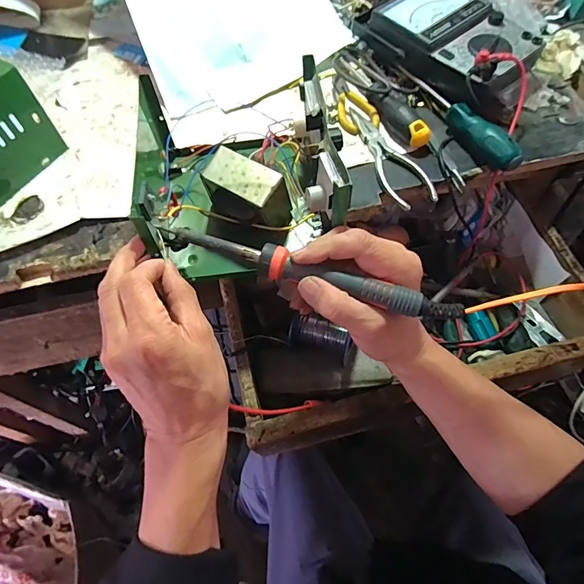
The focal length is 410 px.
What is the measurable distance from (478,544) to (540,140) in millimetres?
498

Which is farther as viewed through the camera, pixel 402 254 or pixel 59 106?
pixel 59 106

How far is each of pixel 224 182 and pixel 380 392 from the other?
0.249 m

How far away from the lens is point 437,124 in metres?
0.470

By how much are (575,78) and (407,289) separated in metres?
0.421

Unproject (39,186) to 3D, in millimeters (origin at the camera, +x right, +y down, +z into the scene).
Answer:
(-274, -115, 432)

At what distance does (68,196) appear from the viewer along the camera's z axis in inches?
16.71

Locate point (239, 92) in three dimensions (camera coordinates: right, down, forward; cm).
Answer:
(-6.5, -24.2, 49.1)

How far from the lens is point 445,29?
1.480 ft

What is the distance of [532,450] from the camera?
35.2 centimetres

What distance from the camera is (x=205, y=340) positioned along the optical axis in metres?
0.290

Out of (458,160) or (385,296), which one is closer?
(385,296)

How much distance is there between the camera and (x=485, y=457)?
1.193 feet

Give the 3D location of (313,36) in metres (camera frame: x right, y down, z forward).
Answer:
(0.026, -0.321, 0.510)

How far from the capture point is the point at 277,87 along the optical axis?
493 mm

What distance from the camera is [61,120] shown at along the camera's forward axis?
48.3 centimetres

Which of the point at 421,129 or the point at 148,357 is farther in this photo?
the point at 421,129

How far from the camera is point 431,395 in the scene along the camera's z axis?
0.359 meters

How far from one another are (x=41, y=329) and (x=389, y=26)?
0.528 m

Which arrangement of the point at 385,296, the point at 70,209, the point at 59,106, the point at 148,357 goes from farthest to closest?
1. the point at 59,106
2. the point at 70,209
3. the point at 385,296
4. the point at 148,357

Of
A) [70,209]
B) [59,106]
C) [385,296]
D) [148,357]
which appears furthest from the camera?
[59,106]

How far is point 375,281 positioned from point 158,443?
0.194 meters

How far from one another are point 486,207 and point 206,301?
38.7 cm
